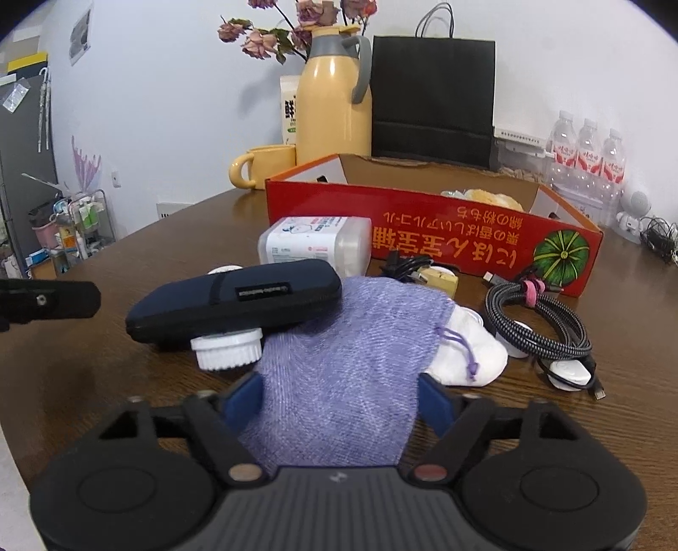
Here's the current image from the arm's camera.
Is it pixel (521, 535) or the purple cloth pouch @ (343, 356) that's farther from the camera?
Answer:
the purple cloth pouch @ (343, 356)
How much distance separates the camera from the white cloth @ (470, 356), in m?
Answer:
approx. 0.16 metres
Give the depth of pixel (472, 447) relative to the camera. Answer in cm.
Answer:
approx. 6 centimetres
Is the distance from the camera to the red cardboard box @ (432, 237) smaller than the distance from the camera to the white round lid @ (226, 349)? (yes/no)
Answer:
no
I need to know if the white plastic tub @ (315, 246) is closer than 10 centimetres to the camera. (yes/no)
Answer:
no
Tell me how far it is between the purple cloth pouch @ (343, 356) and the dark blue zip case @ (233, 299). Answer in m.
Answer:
approx. 0.07 metres
